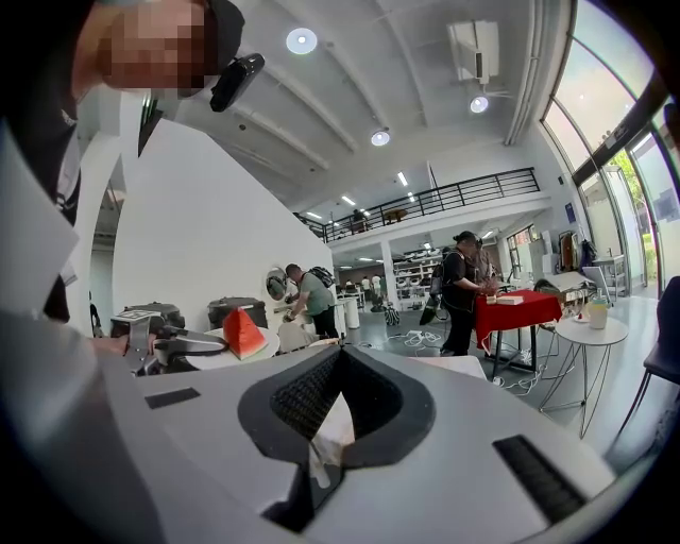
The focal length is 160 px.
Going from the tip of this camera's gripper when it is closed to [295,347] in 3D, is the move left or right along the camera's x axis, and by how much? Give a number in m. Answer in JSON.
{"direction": "left", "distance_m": 0.425}

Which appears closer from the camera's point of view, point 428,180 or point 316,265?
point 316,265

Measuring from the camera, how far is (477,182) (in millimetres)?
3539

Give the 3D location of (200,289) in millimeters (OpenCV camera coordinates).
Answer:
(-1700, 300, 1505)

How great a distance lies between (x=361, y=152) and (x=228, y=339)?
686.4cm

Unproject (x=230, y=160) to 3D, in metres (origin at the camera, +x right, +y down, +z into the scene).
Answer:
(-1.892, -1.711, 2.045)

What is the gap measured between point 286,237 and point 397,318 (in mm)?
2942

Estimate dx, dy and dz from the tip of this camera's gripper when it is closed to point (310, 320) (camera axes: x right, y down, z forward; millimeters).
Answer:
(-590, 950, 2627)

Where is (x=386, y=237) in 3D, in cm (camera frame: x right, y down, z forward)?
(133.4, -85.2, 496.4)

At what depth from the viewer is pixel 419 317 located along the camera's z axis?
12.203 ft

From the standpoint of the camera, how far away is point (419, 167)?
5412 millimetres

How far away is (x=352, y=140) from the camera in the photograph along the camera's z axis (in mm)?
4859

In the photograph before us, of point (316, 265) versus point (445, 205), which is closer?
point (316, 265)

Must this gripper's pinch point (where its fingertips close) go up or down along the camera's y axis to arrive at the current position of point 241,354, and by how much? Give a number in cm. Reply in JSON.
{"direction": "down", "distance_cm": 7.1}

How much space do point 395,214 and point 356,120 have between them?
3.329 meters

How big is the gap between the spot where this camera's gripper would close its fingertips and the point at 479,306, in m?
1.783

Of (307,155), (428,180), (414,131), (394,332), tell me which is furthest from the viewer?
(428,180)

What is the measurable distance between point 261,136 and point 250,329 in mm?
6364

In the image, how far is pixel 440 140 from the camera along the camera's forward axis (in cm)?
402.1

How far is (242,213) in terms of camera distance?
220.2cm

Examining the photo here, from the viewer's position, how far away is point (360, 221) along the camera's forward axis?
5726 mm

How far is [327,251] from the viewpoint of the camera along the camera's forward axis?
4093 mm

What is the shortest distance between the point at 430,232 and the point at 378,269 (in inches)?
178.54

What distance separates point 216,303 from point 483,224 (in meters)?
6.093

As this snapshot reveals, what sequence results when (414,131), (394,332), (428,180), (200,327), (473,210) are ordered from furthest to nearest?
(428,180)
(414,131)
(473,210)
(394,332)
(200,327)

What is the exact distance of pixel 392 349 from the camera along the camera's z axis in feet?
7.294
